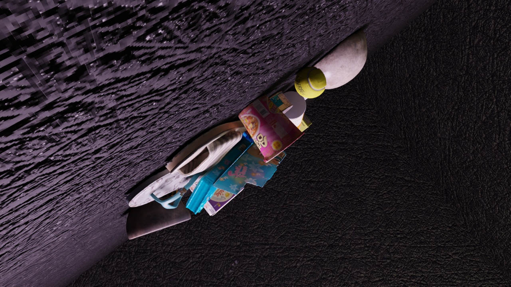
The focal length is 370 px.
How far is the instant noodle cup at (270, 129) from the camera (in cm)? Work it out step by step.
Opposite edges: (249, 104), (285, 149)
Actual span ~ 11.3 cm
Apparent span = sqrt((285 - 249)**2 + (149 - 104)**2) = 58 px
Distance from the camera = focal length * actual span / apparent span = 370 * 11.3 / 58 = 72.1 cm
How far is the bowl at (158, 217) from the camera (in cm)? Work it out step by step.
Opposite edges: (126, 231), (189, 210)
Actual span ~ 17.1 cm
Apparent span = sqrt((189 - 126)**2 + (231 - 210)**2) = 66 px
Distance from the camera = focal length * actual span / apparent span = 370 * 17.1 / 66 = 95.9 cm
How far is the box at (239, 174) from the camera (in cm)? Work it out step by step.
Opposite edges: (186, 207), (284, 152)
Actual span ~ 24.7 cm
Apparent span = sqrt((284 - 186)**2 + (207 - 152)**2) = 112 px
Distance from the camera = focal length * actual span / apparent span = 370 * 24.7 / 112 = 81.6 cm
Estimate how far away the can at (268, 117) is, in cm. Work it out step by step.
Opposite edges: (243, 125), (298, 126)
Actual span ~ 13.0 cm
Apparent span = sqrt((298 - 243)**2 + (126 - 125)**2) = 55 px
Distance from the camera = focal length * actual span / apparent span = 370 * 13.0 / 55 = 87.5 cm
